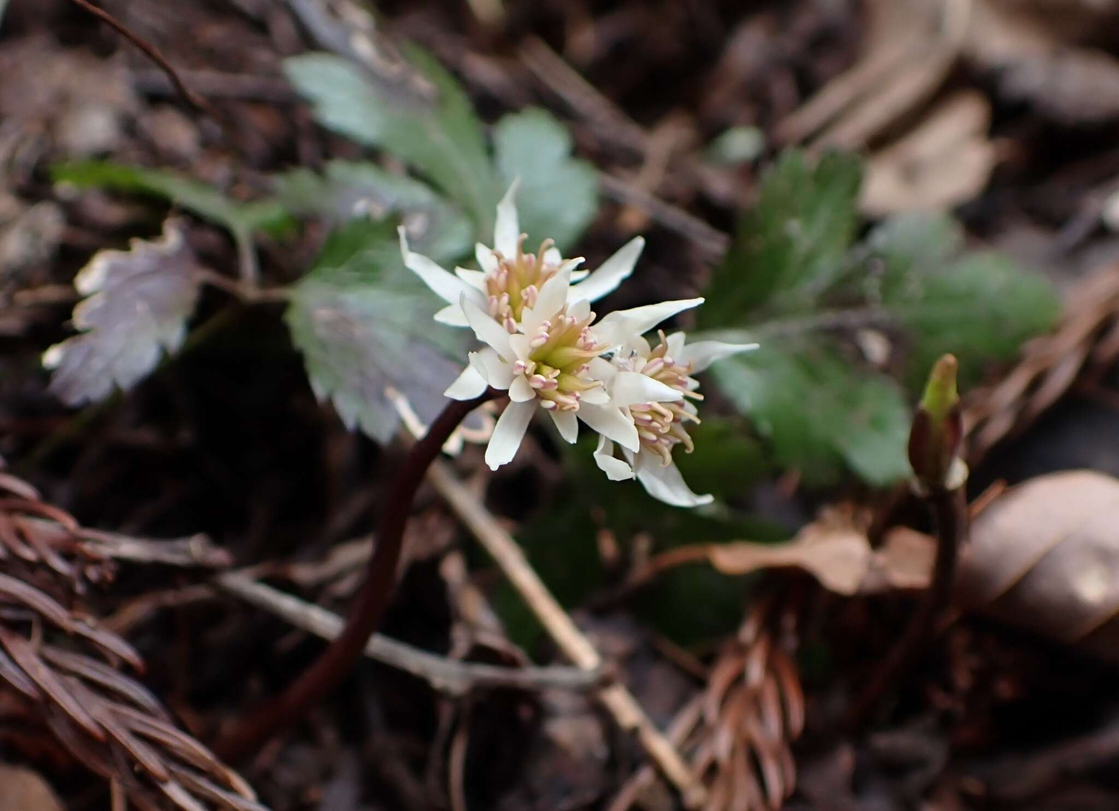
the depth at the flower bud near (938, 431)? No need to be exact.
3in

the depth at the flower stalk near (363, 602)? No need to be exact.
4in

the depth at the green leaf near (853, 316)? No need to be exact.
5in

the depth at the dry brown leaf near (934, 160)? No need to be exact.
6in

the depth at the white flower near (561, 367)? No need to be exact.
3in

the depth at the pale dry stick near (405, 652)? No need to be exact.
4in

